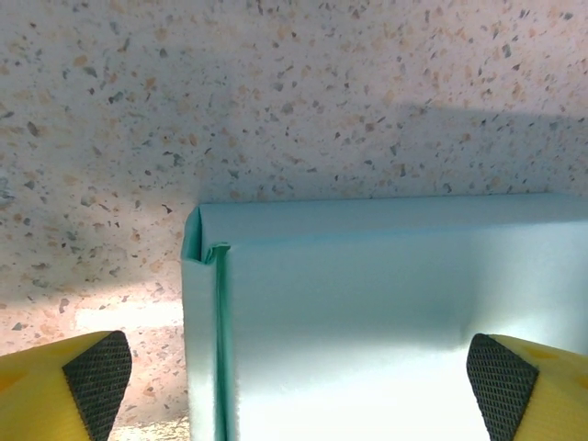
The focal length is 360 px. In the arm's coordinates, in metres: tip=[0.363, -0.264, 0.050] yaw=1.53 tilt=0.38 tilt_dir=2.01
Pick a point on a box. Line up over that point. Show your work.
Box: at (333, 312)
Going straight down, the gripper lands at: (298, 351)
Error right in the picture ≈ 0.006 m
Error up in the picture ≈ 0.014 m
Picture right, in the arm's axes = (cos(yaw), sin(yaw)) = (cos(1.53), sin(1.53)) = (0.041, 0.999)
Picture up, in the arm's axes = (-sin(yaw), cos(yaw)) = (-0.999, 0.041)
Move = error right × picture right + error up × picture up = 0.006 × (0.041, 0.999) + 0.014 × (-0.999, 0.041) = (-0.014, 0.007) m
Goal = tip + move = (0.363, -0.264) + (-0.014, 0.007) = (0.349, -0.257) m
Length of the move = √((-0.014)² + 0.007²) = 0.016 m
Already lined up (within 0.02 m)? 0.016 < 0.02, so yes
